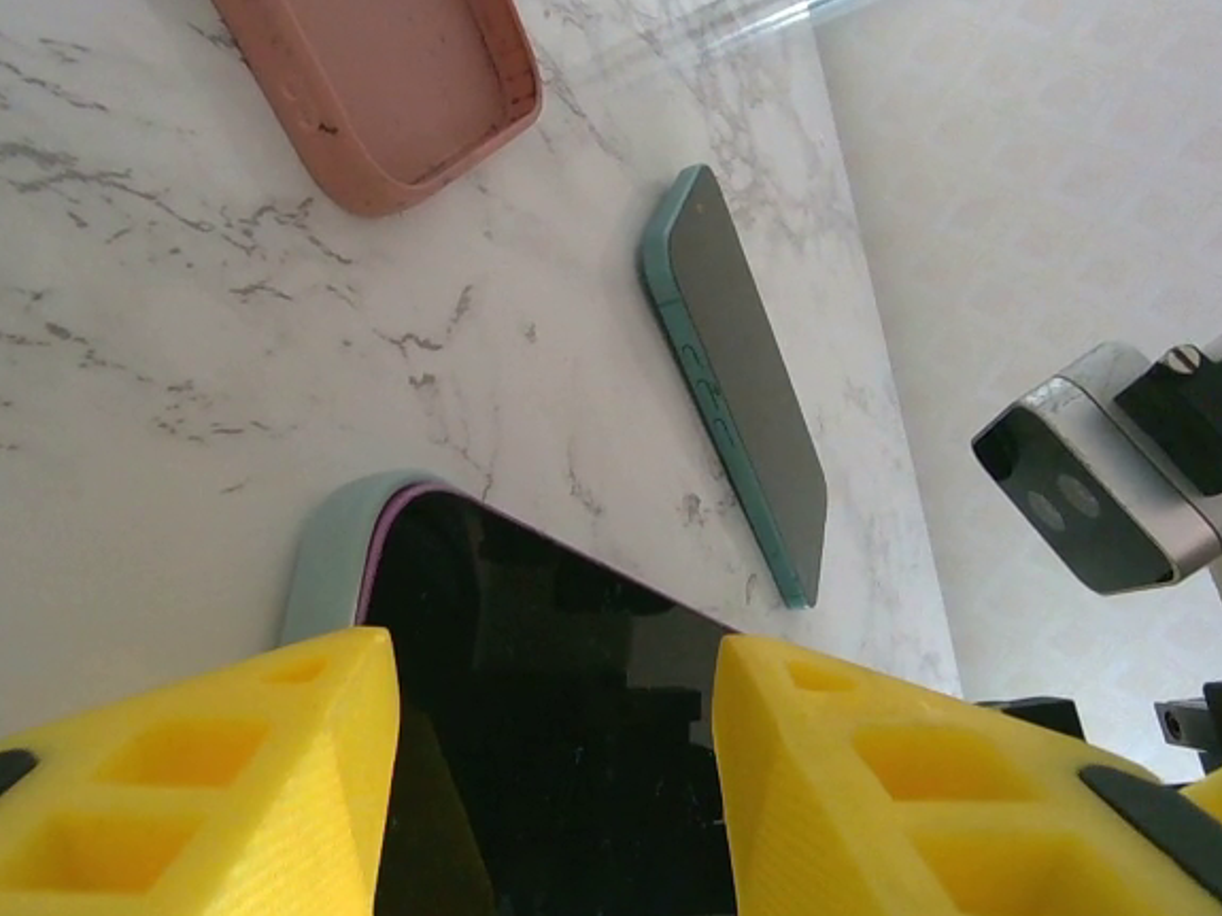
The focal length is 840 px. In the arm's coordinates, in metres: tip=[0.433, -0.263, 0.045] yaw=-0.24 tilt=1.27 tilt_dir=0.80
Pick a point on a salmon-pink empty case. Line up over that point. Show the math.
Salmon-pink empty case: at (372, 41)
Spot straight below the gripper: (438, 686)
Error right in the image ≈ -0.016 m
Error up in the image ≈ 0.105 m
Image right, in the arm's axes = (cos(yaw), sin(yaw)) = (cos(-0.24), sin(-0.24)) = (0.971, -0.238)
Image up, in the arm's axes = (-sin(yaw), cos(yaw)) = (0.238, 0.971)
Move = error right · image right + error up · image up = -0.016 · (0.971, -0.238) + 0.105 · (0.238, 0.971) = (0.009, 0.106) m
Goal = tip + move = (0.433, -0.263) + (0.009, 0.106) = (0.442, -0.157) m
Length of the move = √(0.009² + 0.106²) = 0.106 m
Lined up before the move (within 0.02 m)? 0.106 ≥ 0.02, so no
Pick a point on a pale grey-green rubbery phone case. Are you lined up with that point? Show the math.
Pale grey-green rubbery phone case: at (326, 551)
Spot straight below the gripper: (438, 686)
Error right in the image ≈ -0.012 m
Error up in the image ≈ 0.016 m
Image right, in the arm's axes = (cos(yaw), sin(yaw)) = (cos(-0.24), sin(-0.24)) = (0.971, -0.238)
Image up, in the arm's axes = (-sin(yaw), cos(yaw)) = (0.238, 0.971)
Move = error right · image right + error up · image up = -0.012 · (0.971, -0.238) + 0.016 · (0.238, 0.971) = (-0.008, 0.018) m
Goal = tip + move = (0.433, -0.263) + (-0.008, 0.018) = (0.425, -0.245) m
Length of the move = √((-0.008)² + 0.018²) = 0.01970 m
Lined up (within 0.02 m)? 0.01970 < 0.02, so yes
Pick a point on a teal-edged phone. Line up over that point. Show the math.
Teal-edged phone: at (732, 389)
Spot straight below the gripper: (438, 686)
Error right in the image ≈ 0.131 m
Error up in the image ≈ 0.103 m
Image right, in the arm's axes = (cos(yaw), sin(yaw)) = (cos(-0.24), sin(-0.24)) = (0.971, -0.238)
Image up, in the arm's axes = (-sin(yaw), cos(yaw)) = (0.238, 0.971)
Move = error right · image right + error up · image up = 0.131 · (0.971, -0.238) + 0.103 · (0.238, 0.971) = (0.152, 0.069) m
Goal = tip + move = (0.433, -0.263) + (0.152, 0.069) = (0.585, -0.194) m
Length of the move = √(0.152² + 0.069²) = 0.167 m
Lined up before the move (within 0.02 m)? 0.167 ≥ 0.02, so no
